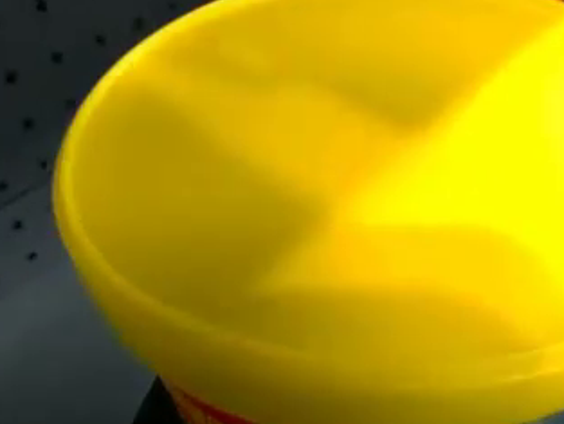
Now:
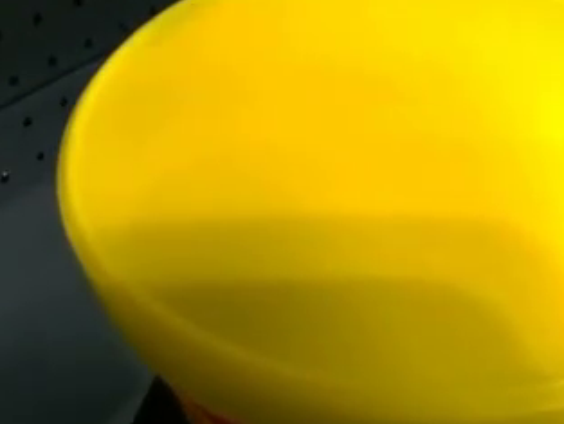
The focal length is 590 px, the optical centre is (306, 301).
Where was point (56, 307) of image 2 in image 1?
[120, 365]
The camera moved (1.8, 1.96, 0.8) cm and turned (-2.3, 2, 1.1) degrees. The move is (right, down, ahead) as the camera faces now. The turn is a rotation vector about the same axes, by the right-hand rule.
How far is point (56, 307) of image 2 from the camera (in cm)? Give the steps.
Same point in image 1: (120, 365)
Lens distortion: small
Without the rotation = (120, 365) rotated by (2.3, -2, -1.1) degrees = (99, 346)
Parallax in x = 99 − 56 = 43 px
Pixels from centre = 99 − 306 = -207 px
Depth = (focal length × move right − pixels from centre × move ahead) / parallax = (590 × 1.8 − (-207) × 0.8) / 43 = (1062 − (-165.6)) / 43 = 1227.6 / 43 = 28.5 cm
